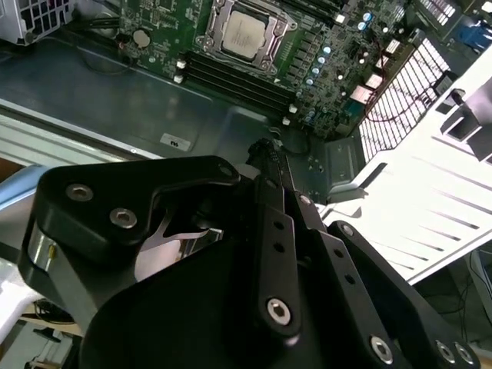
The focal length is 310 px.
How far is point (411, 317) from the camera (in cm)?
8.8
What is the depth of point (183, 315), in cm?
6.4
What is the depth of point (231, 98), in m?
0.403
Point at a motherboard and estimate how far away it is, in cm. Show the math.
Location: (296, 61)
Endpoints: (147, 69), (381, 69)
Size in the image = 381 - 147 = 234 px
Physical size ≈ 28.4 cm
Distance = focal length × physical size / size in the image = 310 × 28.4 / 234 = 37.6 cm
